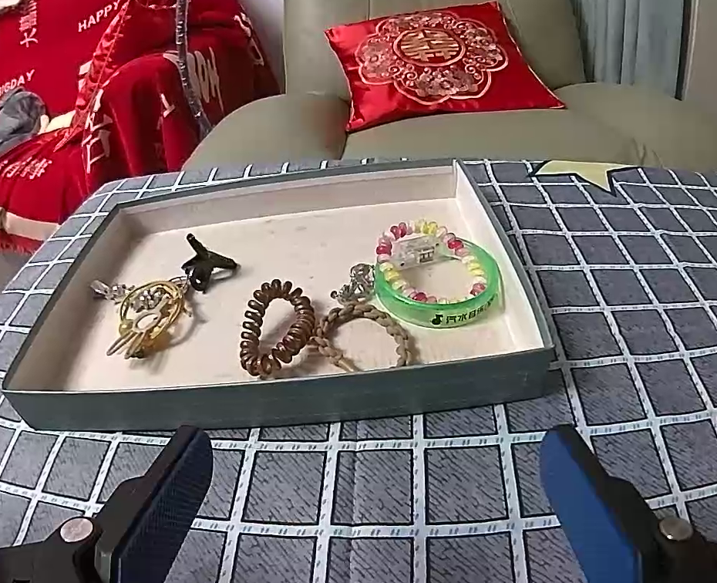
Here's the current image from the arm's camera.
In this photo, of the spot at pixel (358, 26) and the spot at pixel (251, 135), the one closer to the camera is the spot at pixel (251, 135).
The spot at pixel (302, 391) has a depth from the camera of 20.1 cm.
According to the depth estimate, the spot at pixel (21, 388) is 22.1 cm from the camera.
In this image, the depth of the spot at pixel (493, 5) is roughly 96.8 cm.
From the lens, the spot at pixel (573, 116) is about 74.2 cm away.
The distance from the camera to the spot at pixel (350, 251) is 32.3 cm.
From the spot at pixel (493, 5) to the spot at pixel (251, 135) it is 70.8 cm.
